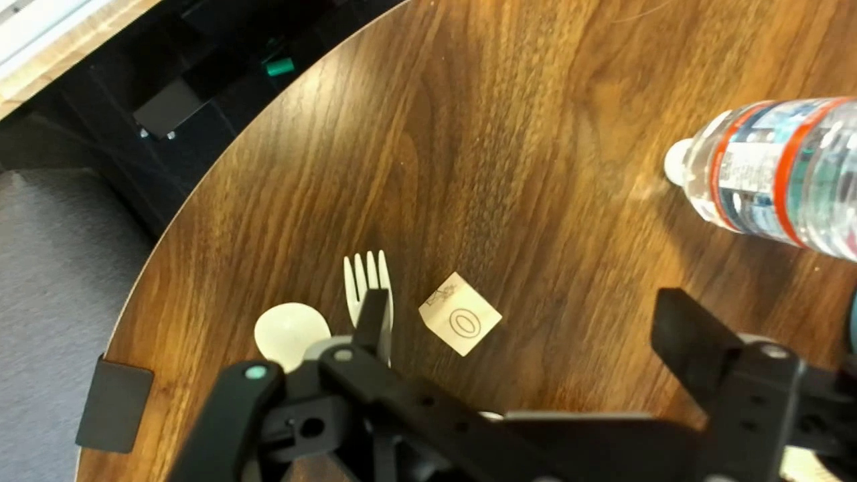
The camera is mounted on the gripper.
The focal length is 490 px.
gripper aperture needed for the small wooden cube? ~0.036 m
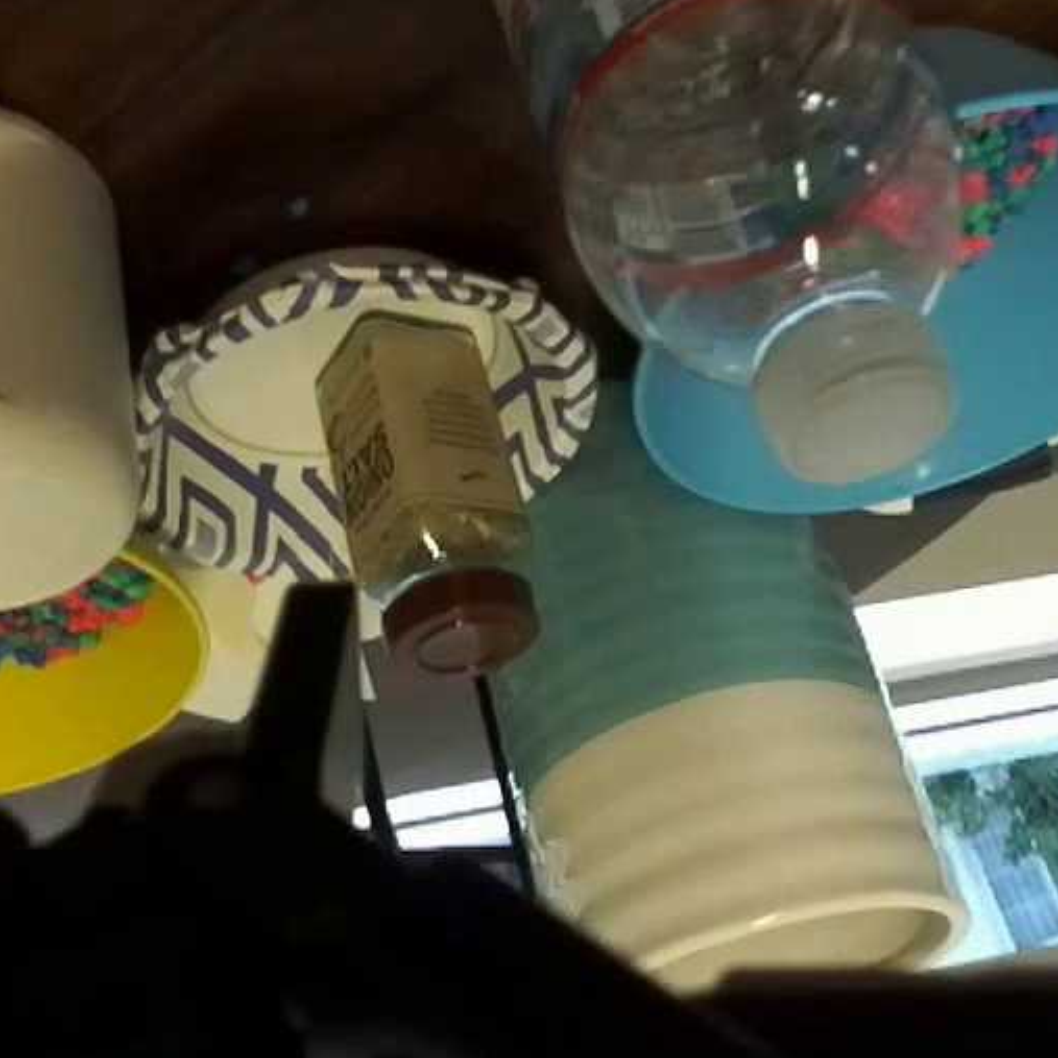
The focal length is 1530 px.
gripper aperture needed for the spice jar? ~0.052 m
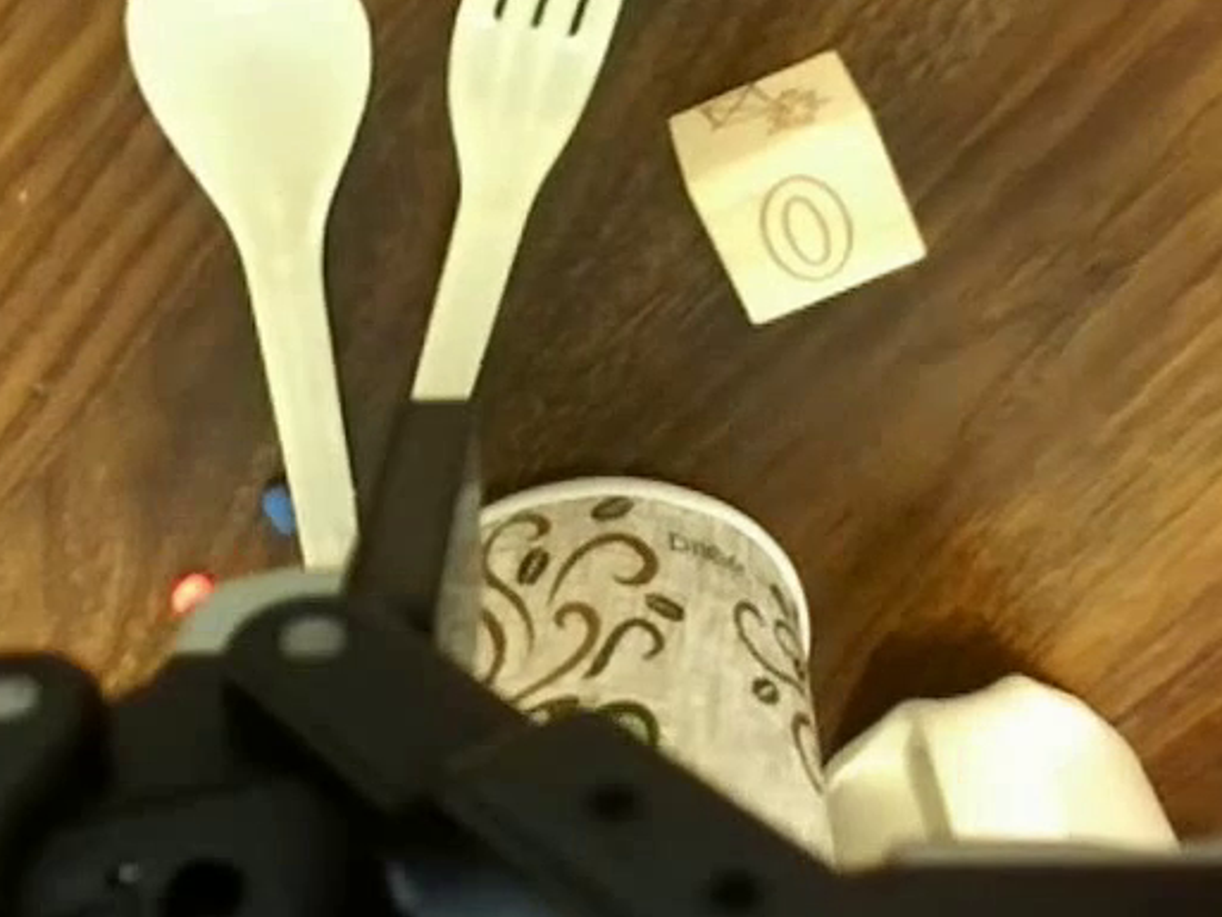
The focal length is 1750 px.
gripper aperture needed for the wooden cube? ~0.031 m
